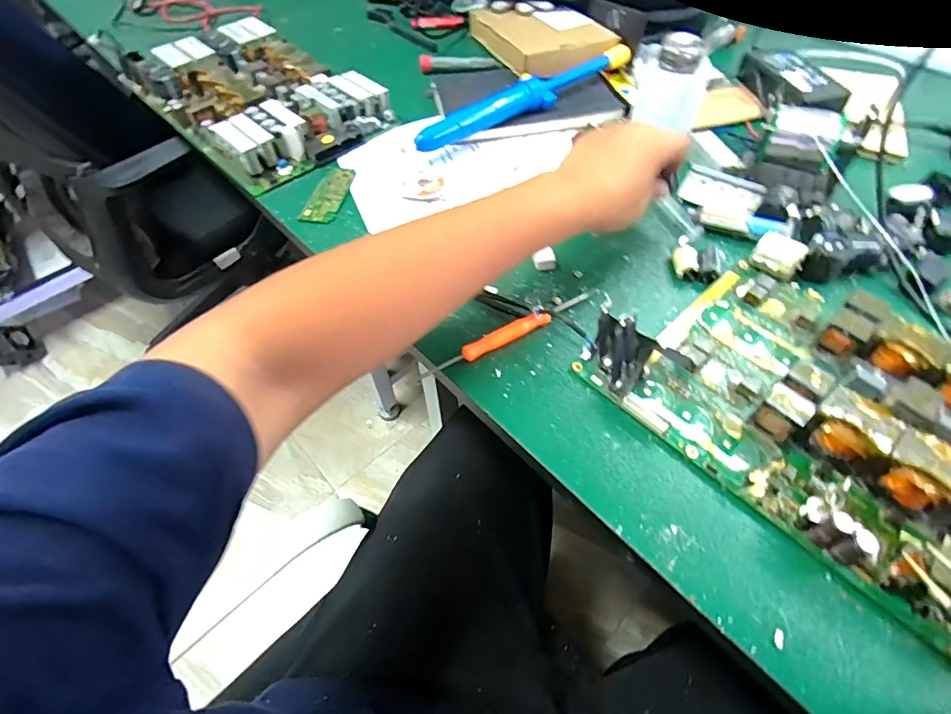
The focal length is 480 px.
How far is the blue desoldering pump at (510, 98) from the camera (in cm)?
56.4
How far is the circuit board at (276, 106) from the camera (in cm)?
60.4
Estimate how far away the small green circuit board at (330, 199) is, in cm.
50.0
